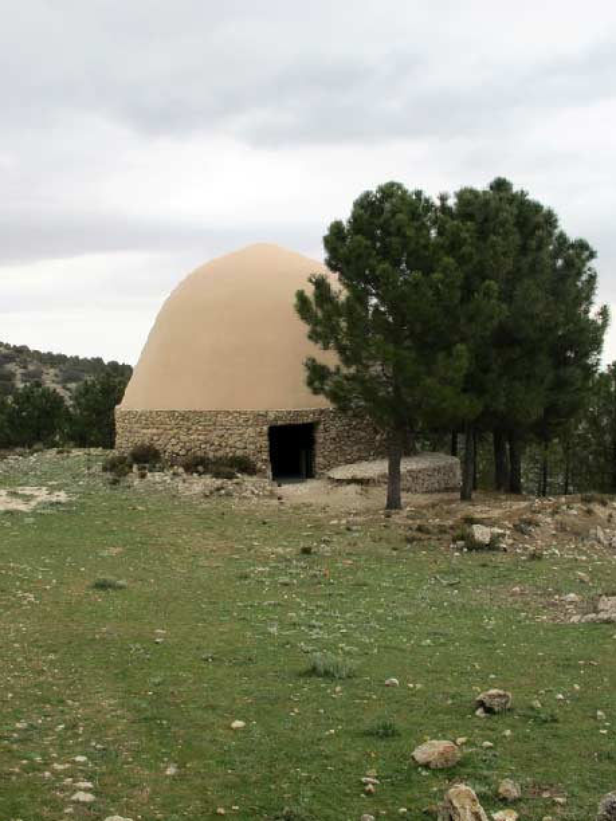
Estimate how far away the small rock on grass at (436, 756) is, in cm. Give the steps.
Opposite edges: (411, 754), (461, 754)
Actual size ≈ 36.6 cm
Size in pixels = 461 - 411 = 50 px
Focal length ≈ 810 px
Depth = focal length · actual size / size in pixels = 810 · 36.6 / 50 = 592.9 cm
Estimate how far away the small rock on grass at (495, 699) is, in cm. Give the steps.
Opposite edges: (474, 700), (512, 700)
Actual size ≈ 32.6 cm
Size in pixels = 512 - 474 = 38 px
Depth = focal length · actual size / size in pixels = 810 · 32.6 / 38 = 694.9 cm
